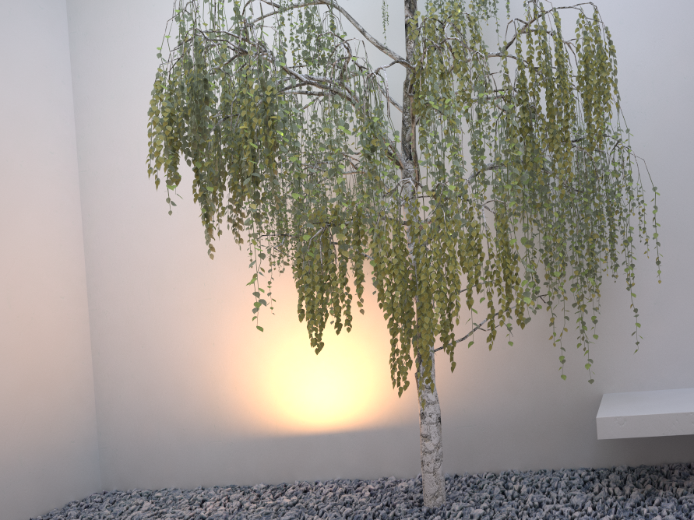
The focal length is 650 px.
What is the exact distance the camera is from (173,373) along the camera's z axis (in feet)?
14.8

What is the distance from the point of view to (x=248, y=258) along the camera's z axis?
170 inches

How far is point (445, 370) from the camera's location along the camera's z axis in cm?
378

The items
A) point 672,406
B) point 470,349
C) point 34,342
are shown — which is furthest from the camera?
point 34,342

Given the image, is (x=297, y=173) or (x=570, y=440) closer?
(x=297, y=173)

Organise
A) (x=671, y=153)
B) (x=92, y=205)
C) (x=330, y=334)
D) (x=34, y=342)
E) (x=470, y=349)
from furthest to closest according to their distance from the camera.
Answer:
(x=92, y=205) > (x=34, y=342) > (x=330, y=334) > (x=470, y=349) > (x=671, y=153)

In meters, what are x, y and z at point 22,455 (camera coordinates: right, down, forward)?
(-1.71, 1.10, 4.25)

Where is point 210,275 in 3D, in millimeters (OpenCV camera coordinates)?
(-799, 107, 4427)

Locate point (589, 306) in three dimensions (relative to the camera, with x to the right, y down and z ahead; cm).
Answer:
(131, 25, 345)

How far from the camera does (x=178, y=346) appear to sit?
4.50m

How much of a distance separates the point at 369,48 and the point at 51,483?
3.11 m

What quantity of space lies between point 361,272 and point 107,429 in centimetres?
281

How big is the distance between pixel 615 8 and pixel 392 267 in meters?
2.28

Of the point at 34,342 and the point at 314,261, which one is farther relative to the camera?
the point at 34,342

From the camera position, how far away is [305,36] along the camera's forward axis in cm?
424

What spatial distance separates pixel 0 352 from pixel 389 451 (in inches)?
85.0

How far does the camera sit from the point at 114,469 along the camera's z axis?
4650 mm

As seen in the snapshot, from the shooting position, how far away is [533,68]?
2.49 meters

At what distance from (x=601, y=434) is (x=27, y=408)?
10.6 feet

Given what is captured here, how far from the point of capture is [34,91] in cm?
463

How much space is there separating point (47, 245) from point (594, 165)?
3.33 meters

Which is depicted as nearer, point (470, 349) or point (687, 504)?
point (687, 504)

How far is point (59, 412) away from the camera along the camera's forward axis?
177 inches
